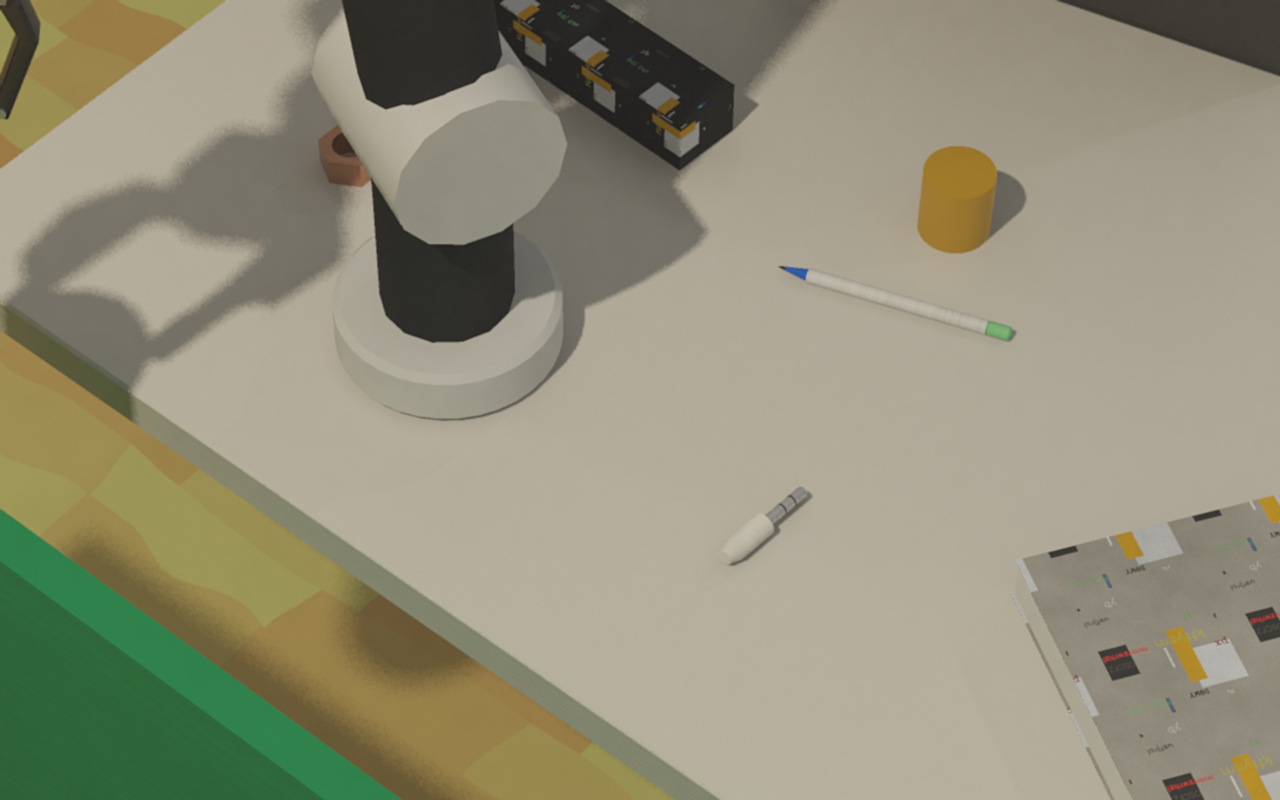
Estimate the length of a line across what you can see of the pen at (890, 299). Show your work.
Real size ≈ 13.3 cm
Opposite edges: (778, 266), (1010, 334)
Apparent size = √((1010 − 778)² + (334 − 266)²) = 242 px
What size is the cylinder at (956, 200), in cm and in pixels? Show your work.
Real size ≈ 5.8 cm
Opposite edges: (950, 252), (963, 146)
Apparent size = √((963 − 950)² + (252 − 146)²) = 107 px
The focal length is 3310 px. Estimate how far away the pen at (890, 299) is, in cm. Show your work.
Distance from the camera = focal length × real size / apparent size = 3310 × 13.3 / 242 = 181.9 cm
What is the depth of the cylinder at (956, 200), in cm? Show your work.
Distance from the camera = focal length × real size / apparent size = 3310 × 5.8 / 107 = 179.4 cm
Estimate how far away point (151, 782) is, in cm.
145.6
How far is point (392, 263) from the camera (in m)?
1.700
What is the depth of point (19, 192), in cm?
184.5
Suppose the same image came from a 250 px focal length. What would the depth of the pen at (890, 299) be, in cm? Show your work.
Distance from the camera = focal length × real size / apparent size = 250 × 13.3 / 242 = 13.7 cm
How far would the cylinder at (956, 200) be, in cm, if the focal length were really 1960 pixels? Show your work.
Distance from the camera = focal length × real size / apparent size = 1960 × 5.8 / 107 = 106.2 cm
